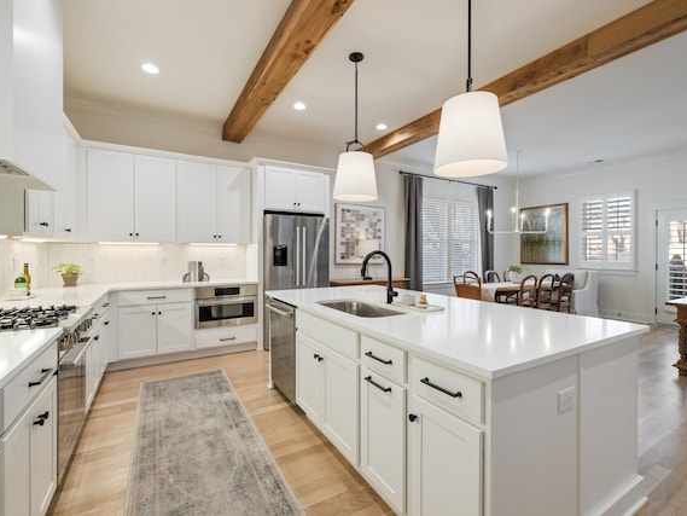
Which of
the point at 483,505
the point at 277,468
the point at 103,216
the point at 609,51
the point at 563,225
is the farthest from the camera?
the point at 563,225

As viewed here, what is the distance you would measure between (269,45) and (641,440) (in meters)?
4.06

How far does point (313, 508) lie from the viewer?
5.69ft

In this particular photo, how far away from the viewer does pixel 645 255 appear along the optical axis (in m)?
6.07

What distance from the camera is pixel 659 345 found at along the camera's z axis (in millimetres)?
4644

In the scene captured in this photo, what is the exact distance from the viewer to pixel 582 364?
142 cm

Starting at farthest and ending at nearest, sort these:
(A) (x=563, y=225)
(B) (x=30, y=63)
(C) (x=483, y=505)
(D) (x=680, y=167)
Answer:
(A) (x=563, y=225) > (D) (x=680, y=167) > (B) (x=30, y=63) > (C) (x=483, y=505)

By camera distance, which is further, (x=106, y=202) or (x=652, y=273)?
(x=652, y=273)

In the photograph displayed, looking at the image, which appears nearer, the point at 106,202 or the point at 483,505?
the point at 483,505

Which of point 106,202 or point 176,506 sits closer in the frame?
point 176,506

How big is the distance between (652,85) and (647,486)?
3724 millimetres

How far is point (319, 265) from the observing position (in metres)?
4.72

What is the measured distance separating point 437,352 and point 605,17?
114 inches

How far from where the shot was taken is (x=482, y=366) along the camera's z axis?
44.3 inches

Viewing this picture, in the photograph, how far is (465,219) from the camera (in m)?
7.23

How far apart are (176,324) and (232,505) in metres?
2.60

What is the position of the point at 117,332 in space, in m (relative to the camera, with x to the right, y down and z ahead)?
(-2.41, 0.80, 3.60)

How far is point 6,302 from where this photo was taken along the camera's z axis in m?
2.60

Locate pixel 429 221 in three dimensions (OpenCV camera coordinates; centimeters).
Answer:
(170, -72, 672)

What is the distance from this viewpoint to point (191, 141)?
4.46m

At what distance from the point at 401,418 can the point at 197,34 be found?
3.14 m

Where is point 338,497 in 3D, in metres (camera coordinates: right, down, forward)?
(-0.03, 1.28, 1.81)

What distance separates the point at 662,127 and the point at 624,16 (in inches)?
124
